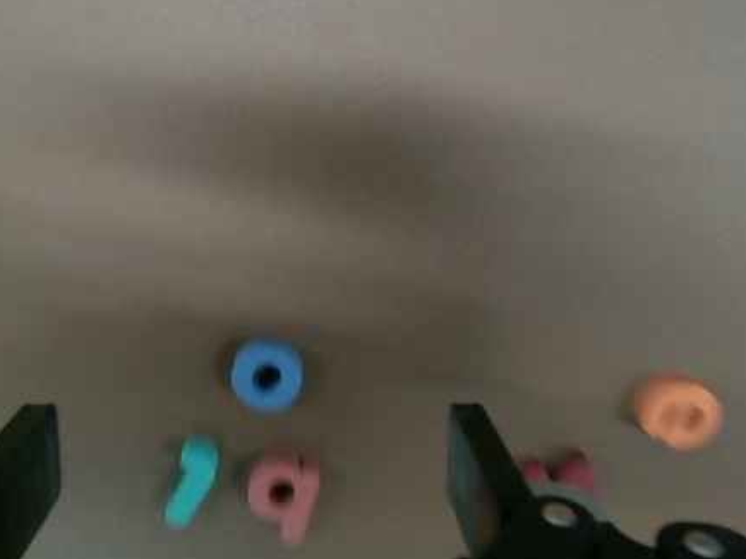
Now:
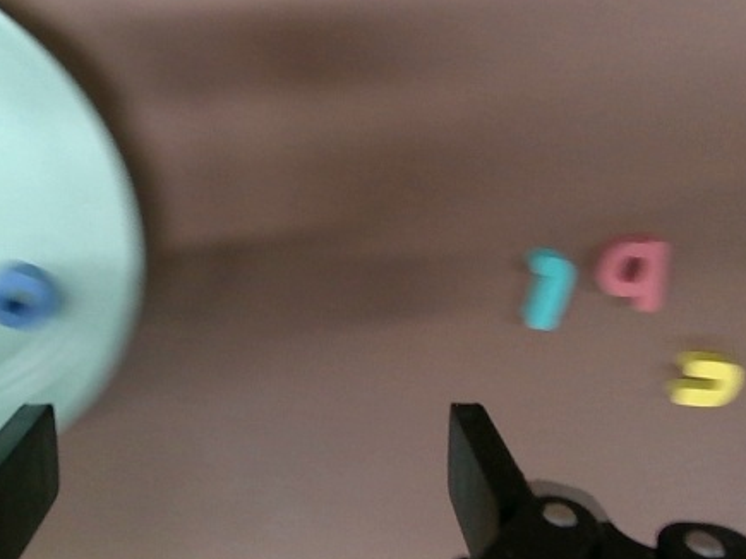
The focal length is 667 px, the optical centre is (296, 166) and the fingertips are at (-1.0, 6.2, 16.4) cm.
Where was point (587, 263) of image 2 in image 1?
[236, 470]
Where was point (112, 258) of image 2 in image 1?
out of view
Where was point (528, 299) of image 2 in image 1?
[169, 495]
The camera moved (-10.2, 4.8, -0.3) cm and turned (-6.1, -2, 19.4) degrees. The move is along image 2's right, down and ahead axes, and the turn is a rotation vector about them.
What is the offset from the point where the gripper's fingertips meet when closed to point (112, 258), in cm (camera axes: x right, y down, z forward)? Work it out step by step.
Match in image 1: out of view, so can't triangulate
Estimated depth ≈ 22.6 cm
Right of the camera = (x - centre x) · depth / focal length = (112 - 296) · 22.6 / 667 = -6.2 cm
Down from the camera = (y - centre y) · depth / focal length = (258 - 166) · 22.6 / 667 = 3.1 cm
Offset = (right, down, depth) - fingertips = (-6.2, 3.1, 22.6) - (-1.0, 6.2, 16.4) = (-5.2, -3.1, 6.2) cm
Would the fingertips close on that exact spot? no
